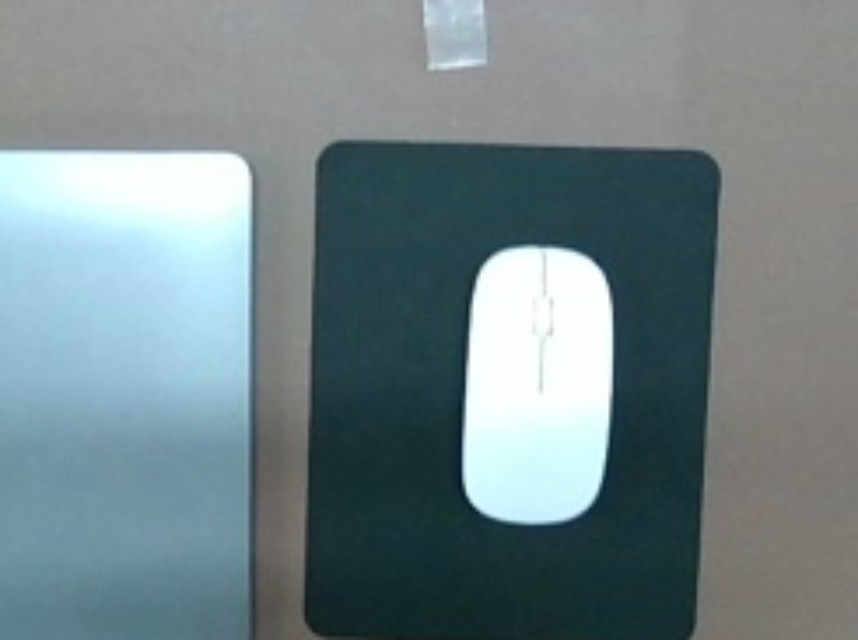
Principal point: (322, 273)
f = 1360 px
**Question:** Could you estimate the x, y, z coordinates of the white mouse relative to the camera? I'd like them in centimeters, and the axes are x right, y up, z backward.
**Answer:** (8.9, -1.9, -55.4)

